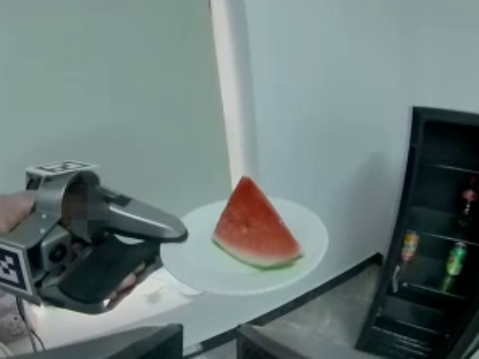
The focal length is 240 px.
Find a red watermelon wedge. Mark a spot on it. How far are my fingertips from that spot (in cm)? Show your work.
Where the fingertips would meet: at (198, 325), depth ≈ 10.7 cm
Red watermelon wedge: at (251, 228), depth ≈ 18.8 cm
Forward = object depth − fingertip depth = 18.8 − 10.7 = 8.1 cm
Right of the fingertips ≈ 3.6 cm
Down from the fingertips ≈ -3.9 cm
Total distance = √(forward² + right² + down²) = √(8.1² + 3.6² + (-3.9)²) = 9.7 cm
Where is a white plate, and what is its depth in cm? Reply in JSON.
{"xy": [193, 261], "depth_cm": 20.1}
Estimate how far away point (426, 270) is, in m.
0.84
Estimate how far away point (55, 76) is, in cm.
63.2
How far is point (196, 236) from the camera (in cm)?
22.5
